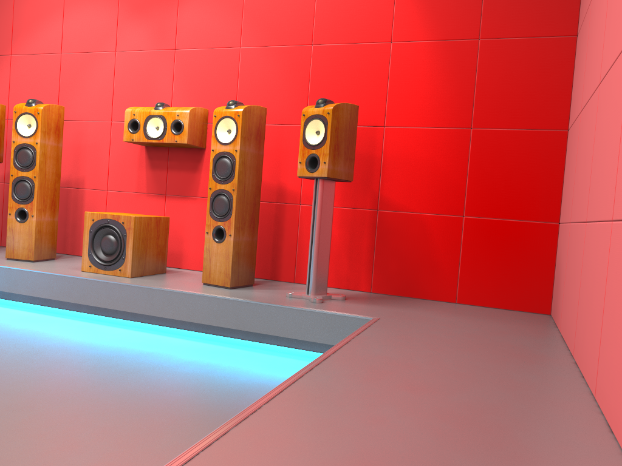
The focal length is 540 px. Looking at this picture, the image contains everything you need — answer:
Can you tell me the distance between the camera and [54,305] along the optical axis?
3.33m

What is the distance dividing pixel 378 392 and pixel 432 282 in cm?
179

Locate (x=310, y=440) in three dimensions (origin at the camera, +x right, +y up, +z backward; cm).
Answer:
(0, -42, -110)

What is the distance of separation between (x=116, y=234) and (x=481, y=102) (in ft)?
7.27

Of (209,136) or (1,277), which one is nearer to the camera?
(1,277)

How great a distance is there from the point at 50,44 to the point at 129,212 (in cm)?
146

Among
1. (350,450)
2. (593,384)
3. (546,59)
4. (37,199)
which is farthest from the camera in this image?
(37,199)

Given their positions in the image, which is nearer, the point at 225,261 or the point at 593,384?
the point at 593,384

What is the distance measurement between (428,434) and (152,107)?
9.89 ft

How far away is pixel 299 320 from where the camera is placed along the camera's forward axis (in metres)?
2.57

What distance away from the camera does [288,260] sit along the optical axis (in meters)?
3.43

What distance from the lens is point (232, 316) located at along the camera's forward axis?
2684 mm

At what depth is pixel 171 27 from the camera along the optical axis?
3.71 meters

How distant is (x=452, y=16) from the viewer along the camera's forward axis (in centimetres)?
307

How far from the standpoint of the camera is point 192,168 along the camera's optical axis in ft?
12.0

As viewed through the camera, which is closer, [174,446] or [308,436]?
[308,436]

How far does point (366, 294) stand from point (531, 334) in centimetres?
104

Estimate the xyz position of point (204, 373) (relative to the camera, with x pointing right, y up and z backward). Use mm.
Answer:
(-448, -591, -2265)

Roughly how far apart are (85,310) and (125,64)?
1.77 m

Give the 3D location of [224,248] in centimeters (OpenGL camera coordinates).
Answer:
(-48, -9, -298)

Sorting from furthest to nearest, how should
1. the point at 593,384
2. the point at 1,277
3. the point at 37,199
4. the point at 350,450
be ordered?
the point at 37,199 → the point at 1,277 → the point at 593,384 → the point at 350,450

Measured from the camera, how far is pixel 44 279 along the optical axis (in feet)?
10.1

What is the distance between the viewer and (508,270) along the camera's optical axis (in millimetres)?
2987
